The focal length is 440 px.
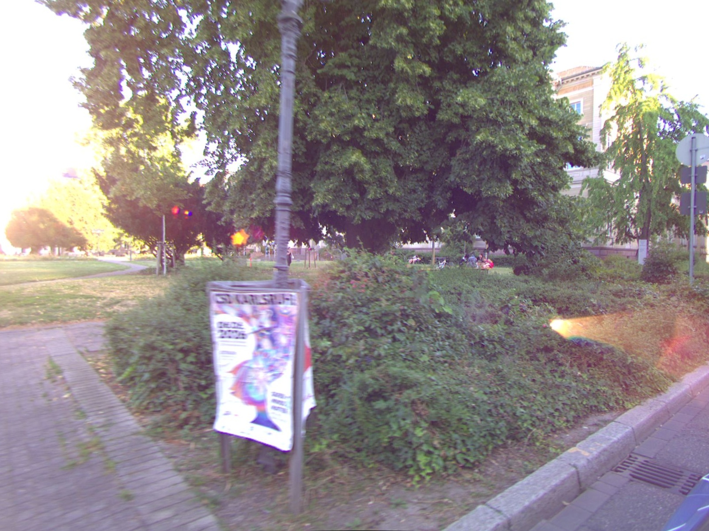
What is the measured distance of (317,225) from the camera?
557 inches

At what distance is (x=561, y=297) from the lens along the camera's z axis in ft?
23.4

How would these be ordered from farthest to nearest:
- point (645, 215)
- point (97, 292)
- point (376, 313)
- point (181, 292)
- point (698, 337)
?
1. point (645, 215)
2. point (97, 292)
3. point (698, 337)
4. point (181, 292)
5. point (376, 313)

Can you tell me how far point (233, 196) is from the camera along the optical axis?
11.0m

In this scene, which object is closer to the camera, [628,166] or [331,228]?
[331,228]

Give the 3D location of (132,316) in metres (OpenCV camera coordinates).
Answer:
(-2.26, 0.51, 4.55)

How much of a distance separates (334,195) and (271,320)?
210 inches

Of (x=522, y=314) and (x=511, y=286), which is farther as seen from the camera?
(x=511, y=286)

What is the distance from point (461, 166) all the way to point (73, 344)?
7.42 m

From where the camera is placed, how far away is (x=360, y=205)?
9799 mm

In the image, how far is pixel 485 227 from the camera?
9.82 metres

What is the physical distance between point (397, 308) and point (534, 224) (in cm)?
660

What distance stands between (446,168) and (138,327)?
822 cm

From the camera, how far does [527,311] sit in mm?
6359

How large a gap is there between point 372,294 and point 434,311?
3.10 ft

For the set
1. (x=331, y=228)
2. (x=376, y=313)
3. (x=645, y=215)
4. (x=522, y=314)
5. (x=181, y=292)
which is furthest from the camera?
(x=645, y=215)

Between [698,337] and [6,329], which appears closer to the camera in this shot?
[698,337]

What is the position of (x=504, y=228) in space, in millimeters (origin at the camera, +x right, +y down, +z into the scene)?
(3322, -783, 9631)

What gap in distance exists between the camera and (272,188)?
10.4m

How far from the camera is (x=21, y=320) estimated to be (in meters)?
7.67

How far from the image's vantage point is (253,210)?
10.2 metres

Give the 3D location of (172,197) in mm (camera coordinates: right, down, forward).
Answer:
(-7074, -2564, 17263)

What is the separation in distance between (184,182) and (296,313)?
17.5 m
